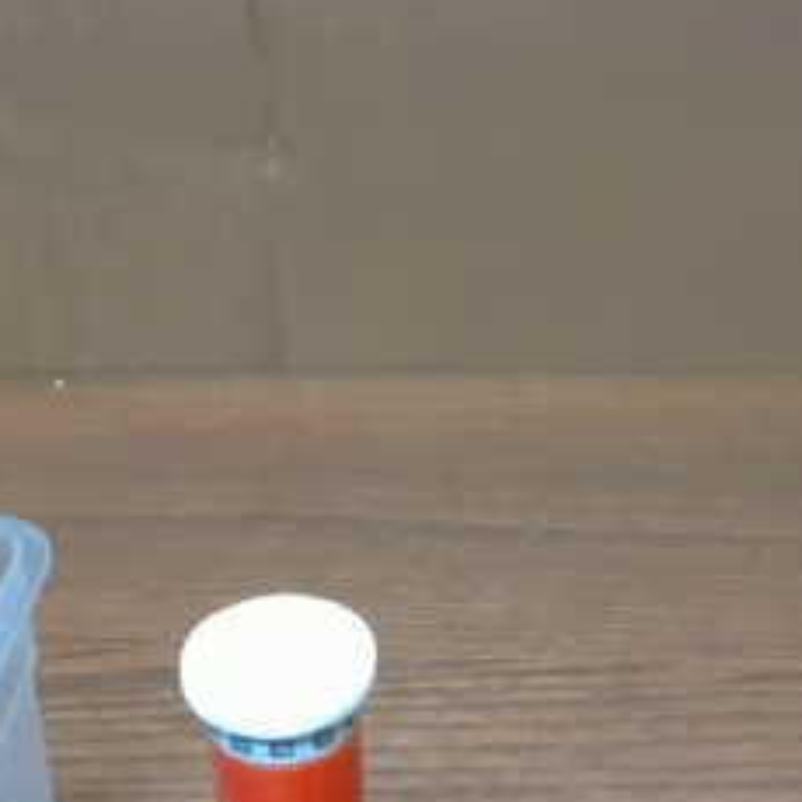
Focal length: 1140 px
Is the white cap near (277, 660) thinner than 6.5cm across?
a. No
b. Yes
b. Yes
Right or left? Which way must the white cap near (277, 660) be moved for it to appear horizontally centred in the photo?
a. right
b. left
a. right
